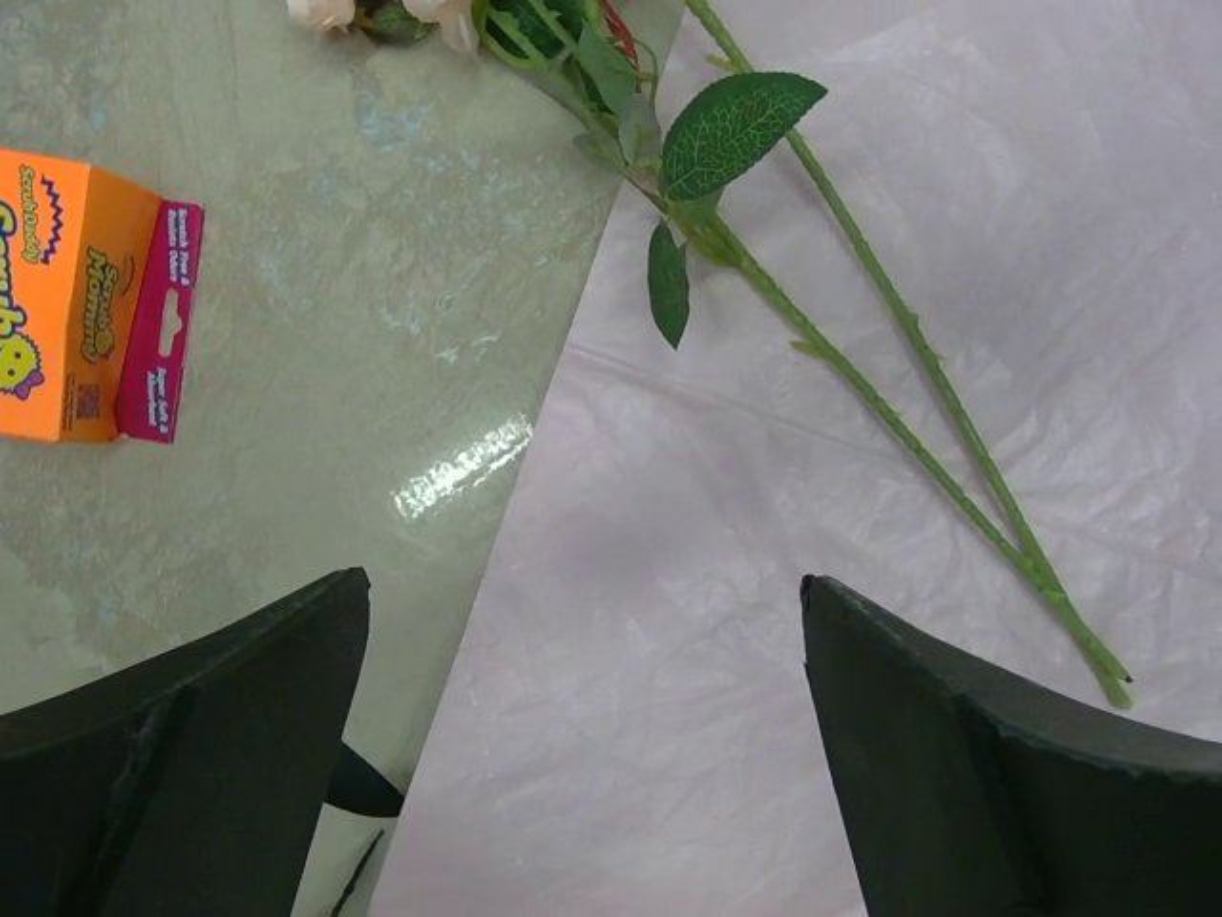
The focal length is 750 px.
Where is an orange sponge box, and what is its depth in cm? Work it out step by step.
Pixel: (79, 224)
Edge pixels: (80, 163), (80, 440)
Apparent span = 440 - 163 = 277 px
Physical span: about 10.2 cm
Distance = focal length * physical span / apparent span = 750 * 10.2 / 277 = 27.6 cm
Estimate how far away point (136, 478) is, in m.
0.313
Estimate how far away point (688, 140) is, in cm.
21.9
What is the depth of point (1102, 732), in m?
0.073
